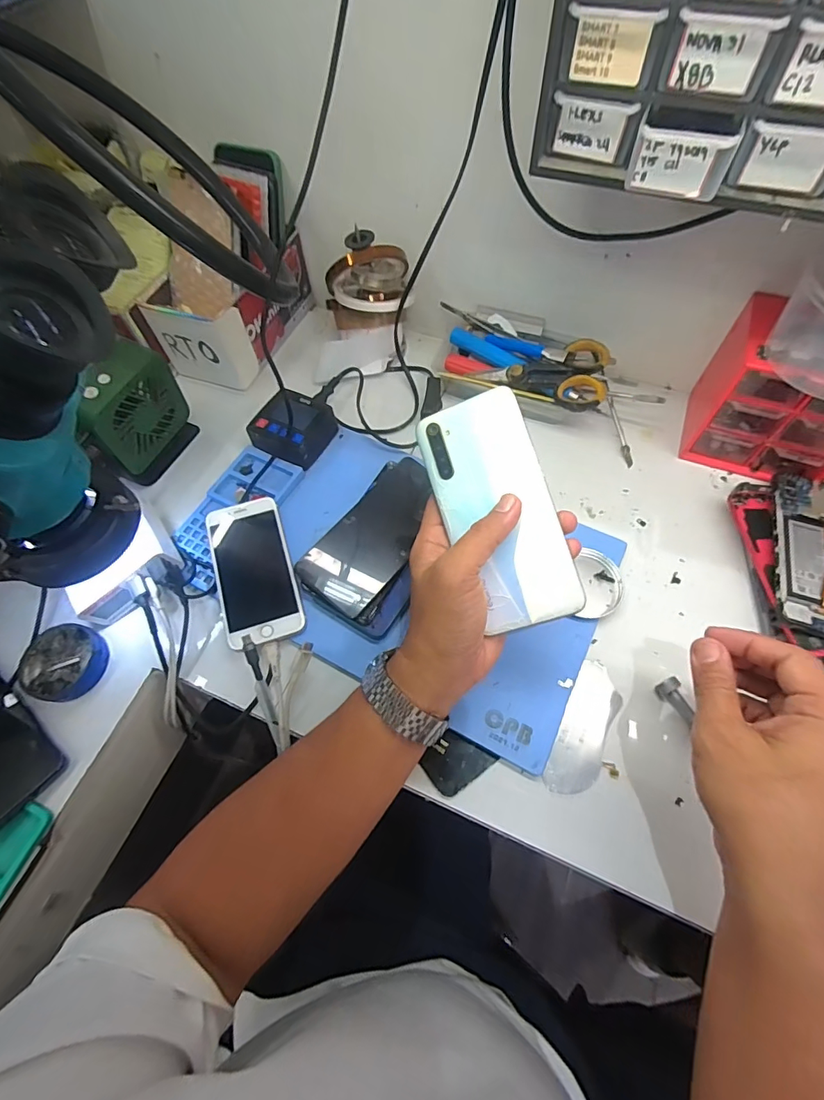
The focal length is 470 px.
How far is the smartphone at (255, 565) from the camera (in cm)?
40.8
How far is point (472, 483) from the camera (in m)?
0.310
